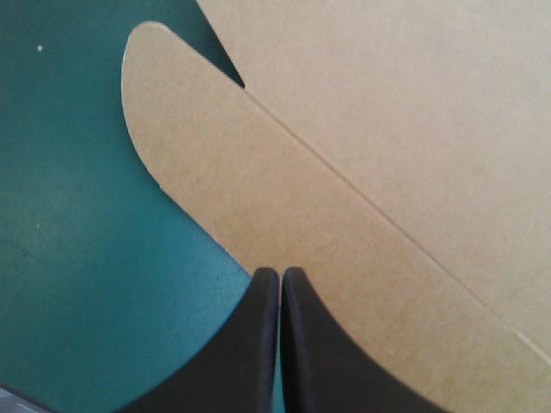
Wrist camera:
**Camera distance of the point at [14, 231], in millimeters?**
Roughly 320 millimeters from the viewpoint.

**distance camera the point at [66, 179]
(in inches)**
12.8 inches, roughly.

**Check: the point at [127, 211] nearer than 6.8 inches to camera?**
No.

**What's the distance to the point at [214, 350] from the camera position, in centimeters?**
Depth: 7.8 centimeters.

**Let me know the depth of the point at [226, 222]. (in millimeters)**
Close to 296 millimeters.

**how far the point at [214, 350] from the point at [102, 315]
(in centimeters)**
About 25.9 centimeters apart.

